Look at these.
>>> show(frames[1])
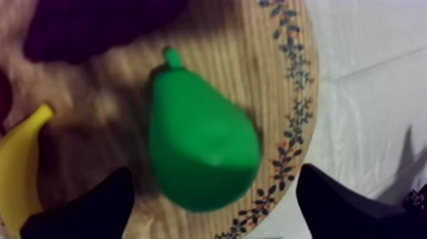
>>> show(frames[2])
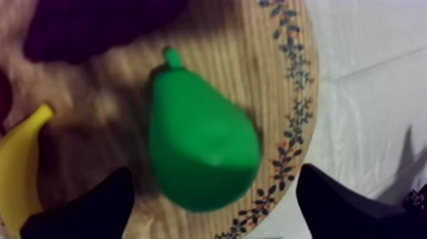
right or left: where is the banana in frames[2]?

left

